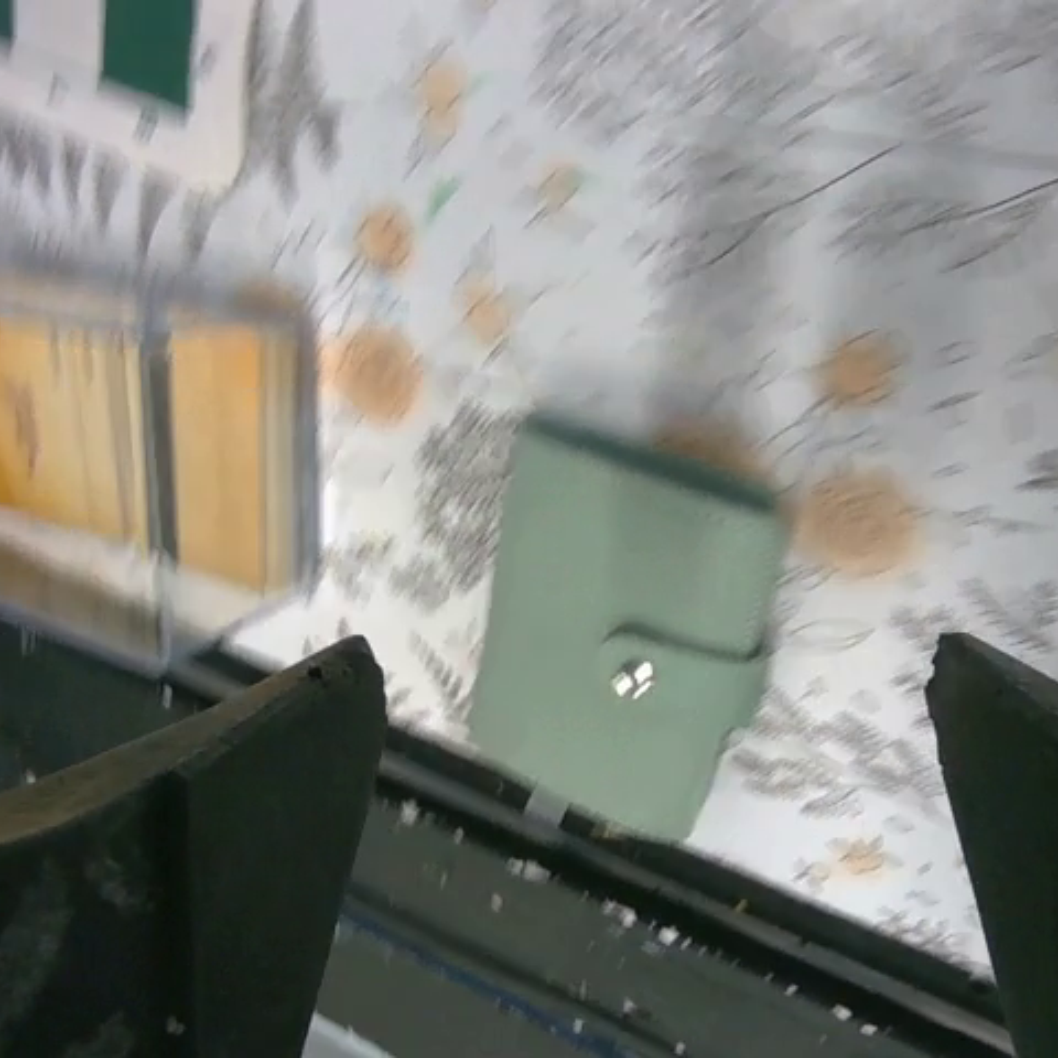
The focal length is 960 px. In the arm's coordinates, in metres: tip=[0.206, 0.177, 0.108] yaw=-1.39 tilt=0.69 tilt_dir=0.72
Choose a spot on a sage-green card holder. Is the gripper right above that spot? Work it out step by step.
Sage-green card holder: at (642, 541)
Where the gripper would land: (824, 500)
Error right in the picture ≈ -0.045 m
Error up in the picture ≈ -0.011 m
Picture right, in the arm's axes = (cos(yaw), sin(yaw)) = (cos(-1.39), sin(-1.39)) = (0.180, -0.984)
Picture up, in the arm's axes = (-sin(yaw), cos(yaw)) = (0.984, 0.180)
Move = error right × picture right + error up × picture up = -0.045 × (0.180, -0.984) + (-0.011) × (0.984, 0.180) = (-0.019, 0.042) m
Goal = tip + move = (0.206, 0.177) + (-0.019, 0.042) = (0.187, 0.219) m
Distance to move = √((-0.019)² + 0.042²) = 0.046 m
Lined up (within 0.02 m)? 0.046 ≥ 0.02, so no
